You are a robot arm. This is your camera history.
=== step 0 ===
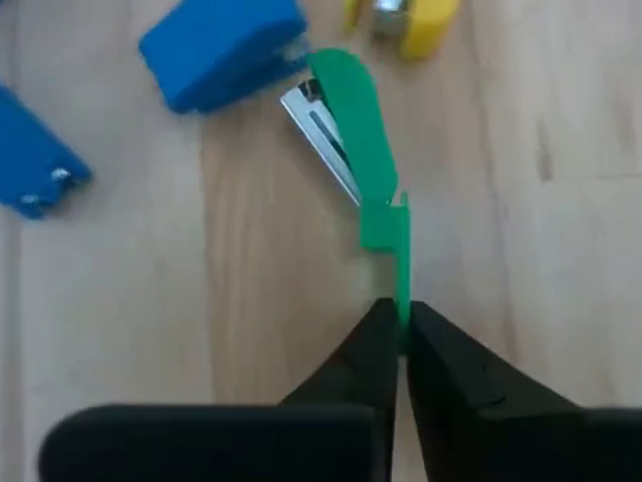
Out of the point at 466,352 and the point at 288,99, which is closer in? point at 466,352
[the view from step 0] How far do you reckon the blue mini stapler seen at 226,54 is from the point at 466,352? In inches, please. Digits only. 3
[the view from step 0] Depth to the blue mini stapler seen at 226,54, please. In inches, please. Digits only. 4
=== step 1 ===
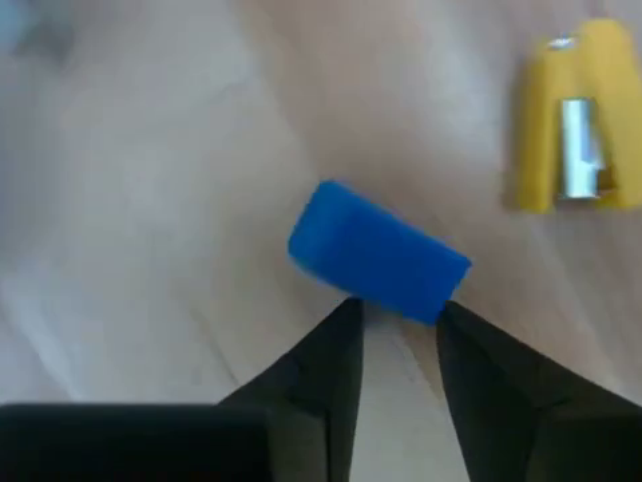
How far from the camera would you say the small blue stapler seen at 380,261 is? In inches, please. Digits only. 4
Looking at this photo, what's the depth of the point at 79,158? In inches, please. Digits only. 4
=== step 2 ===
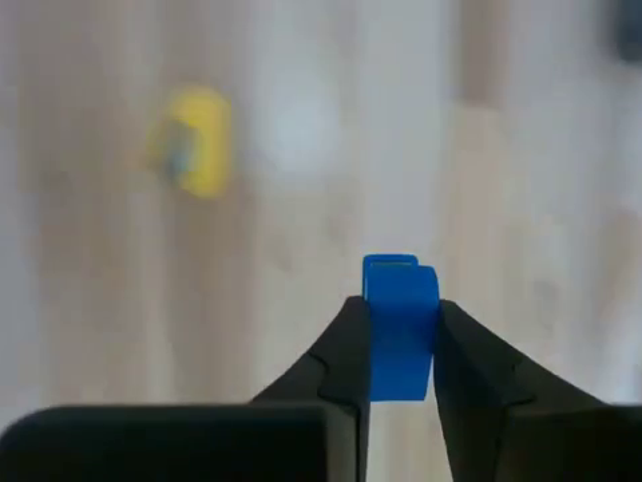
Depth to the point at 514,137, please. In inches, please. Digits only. 9
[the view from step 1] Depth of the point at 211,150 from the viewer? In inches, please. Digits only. 4
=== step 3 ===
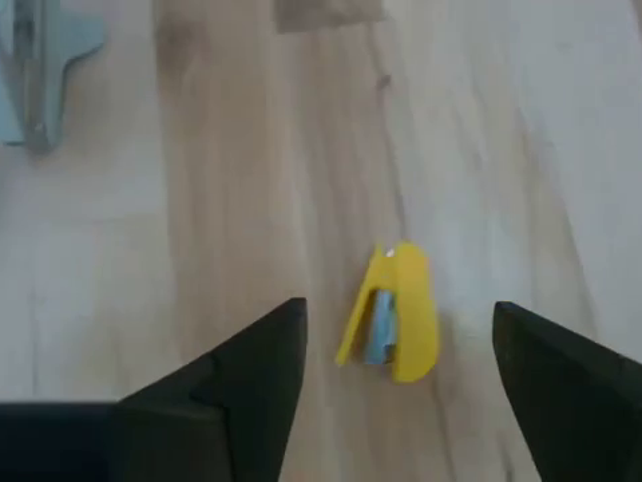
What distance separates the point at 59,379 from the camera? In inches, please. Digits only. 6
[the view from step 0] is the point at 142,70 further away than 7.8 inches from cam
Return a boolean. false
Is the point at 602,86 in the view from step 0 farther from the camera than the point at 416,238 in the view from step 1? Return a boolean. true
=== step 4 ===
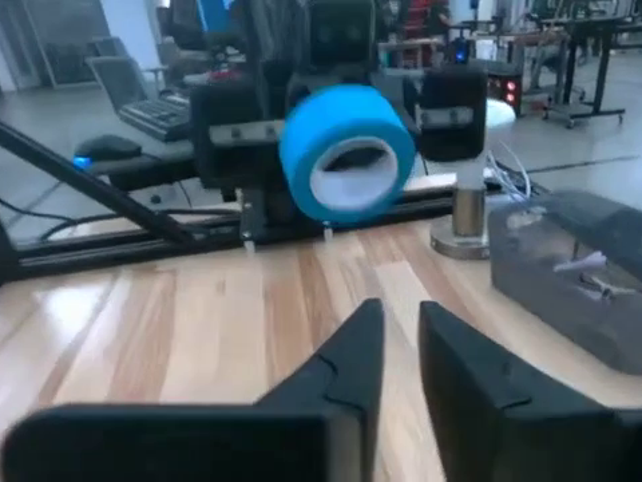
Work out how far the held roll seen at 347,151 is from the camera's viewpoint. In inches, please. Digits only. 8
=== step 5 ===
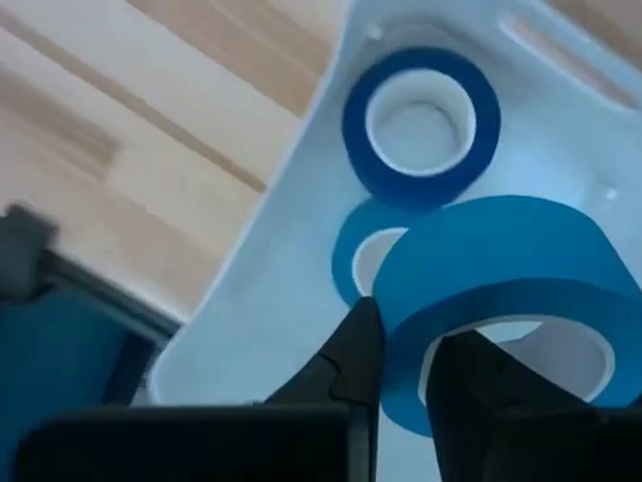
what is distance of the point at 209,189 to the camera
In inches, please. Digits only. 9
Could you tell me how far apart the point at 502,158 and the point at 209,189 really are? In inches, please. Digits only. 6
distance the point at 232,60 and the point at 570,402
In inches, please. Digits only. 8
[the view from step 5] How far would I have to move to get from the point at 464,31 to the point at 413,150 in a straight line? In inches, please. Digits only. 2
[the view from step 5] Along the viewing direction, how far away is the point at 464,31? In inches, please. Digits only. 7
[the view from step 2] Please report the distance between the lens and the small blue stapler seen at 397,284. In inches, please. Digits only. 4
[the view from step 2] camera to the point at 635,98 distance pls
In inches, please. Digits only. 9
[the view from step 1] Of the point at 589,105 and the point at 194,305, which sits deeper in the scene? point at 194,305
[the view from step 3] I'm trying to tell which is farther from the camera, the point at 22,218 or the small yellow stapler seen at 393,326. point at 22,218
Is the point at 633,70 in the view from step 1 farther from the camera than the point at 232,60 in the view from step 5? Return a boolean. false
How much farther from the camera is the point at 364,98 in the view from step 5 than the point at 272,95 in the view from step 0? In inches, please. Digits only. 3
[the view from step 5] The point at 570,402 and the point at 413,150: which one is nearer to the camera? point at 570,402
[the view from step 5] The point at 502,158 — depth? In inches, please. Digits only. 8
